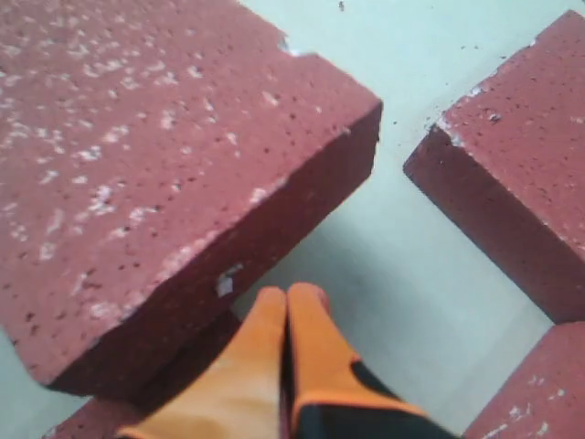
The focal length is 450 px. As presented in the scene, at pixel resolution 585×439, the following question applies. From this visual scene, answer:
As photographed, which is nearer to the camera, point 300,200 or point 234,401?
point 234,401

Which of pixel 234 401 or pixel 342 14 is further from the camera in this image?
pixel 342 14

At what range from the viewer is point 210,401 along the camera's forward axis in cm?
6.7

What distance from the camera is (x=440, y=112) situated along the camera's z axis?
25.5 centimetres

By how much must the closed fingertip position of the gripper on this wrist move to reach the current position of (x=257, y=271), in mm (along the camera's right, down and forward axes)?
(-9, -11, 11)

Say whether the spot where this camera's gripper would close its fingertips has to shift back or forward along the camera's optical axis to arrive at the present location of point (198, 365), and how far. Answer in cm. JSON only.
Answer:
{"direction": "forward", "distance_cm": 3.3}

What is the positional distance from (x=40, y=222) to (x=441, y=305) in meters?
0.17

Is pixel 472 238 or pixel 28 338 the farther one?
pixel 472 238

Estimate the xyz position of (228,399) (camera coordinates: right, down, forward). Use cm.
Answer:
(-1.0, 3.0, 6.8)

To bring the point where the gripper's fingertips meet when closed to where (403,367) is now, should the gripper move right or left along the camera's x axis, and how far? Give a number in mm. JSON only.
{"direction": "right", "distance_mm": 51}

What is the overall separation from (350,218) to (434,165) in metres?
0.05

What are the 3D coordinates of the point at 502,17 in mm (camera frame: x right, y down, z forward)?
(132, -114, 285)

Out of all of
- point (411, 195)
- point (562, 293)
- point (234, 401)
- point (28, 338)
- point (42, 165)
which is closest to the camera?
point (234, 401)

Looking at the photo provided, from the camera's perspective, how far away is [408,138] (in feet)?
0.81

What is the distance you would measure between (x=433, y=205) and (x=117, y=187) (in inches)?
6.65

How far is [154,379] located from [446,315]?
5.25 inches

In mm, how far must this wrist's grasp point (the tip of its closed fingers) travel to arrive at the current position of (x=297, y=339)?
30

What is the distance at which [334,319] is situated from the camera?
0.21m

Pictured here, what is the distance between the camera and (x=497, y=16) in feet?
0.93

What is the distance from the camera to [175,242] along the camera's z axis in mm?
104

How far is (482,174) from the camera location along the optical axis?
19.6cm

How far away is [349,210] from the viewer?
0.23m

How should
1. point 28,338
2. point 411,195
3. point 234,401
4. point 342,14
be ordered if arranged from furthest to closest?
point 342,14 > point 411,195 > point 28,338 > point 234,401

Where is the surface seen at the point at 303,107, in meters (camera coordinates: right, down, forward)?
(0.003, -0.025, 0.123)

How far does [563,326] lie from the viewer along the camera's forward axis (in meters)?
0.21

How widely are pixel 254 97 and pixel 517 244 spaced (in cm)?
14.5

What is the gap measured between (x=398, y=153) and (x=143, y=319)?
0.17 metres
